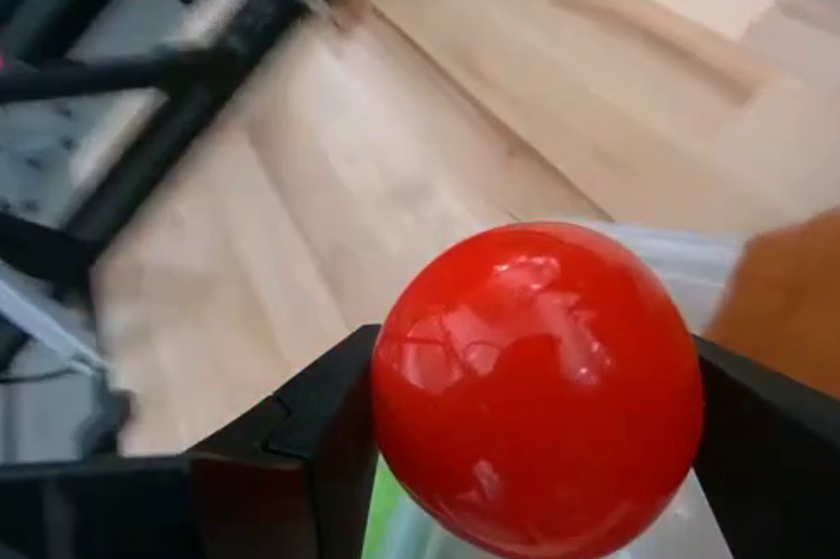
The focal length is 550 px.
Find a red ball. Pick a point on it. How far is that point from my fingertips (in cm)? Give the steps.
Where the fingertips would meet: at (533, 357), depth ≈ 10.9 cm
Red ball: at (529, 383), depth ≈ 7.6 cm
Forward = object depth − fingertip depth = 7.6 − 10.9 = -3.3 cm
Right of the fingertips ≈ -0.4 cm
Down from the fingertips ≈ -0.2 cm
Total distance = √(forward² + right² + down²) = √((-3.3)² + (-0.4)² + (-0.2)²) = 3.3 cm
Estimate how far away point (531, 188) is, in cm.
27.8
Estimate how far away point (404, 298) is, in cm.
9.0
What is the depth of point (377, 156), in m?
0.347
